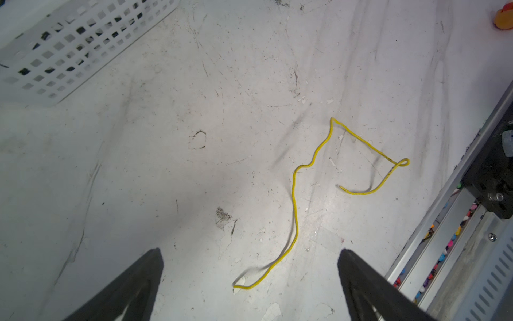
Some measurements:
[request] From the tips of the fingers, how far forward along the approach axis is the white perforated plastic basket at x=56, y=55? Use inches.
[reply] About 4.4 in
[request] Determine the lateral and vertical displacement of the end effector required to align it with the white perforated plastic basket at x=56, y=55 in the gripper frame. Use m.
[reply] 0.162 m left and 0.092 m up
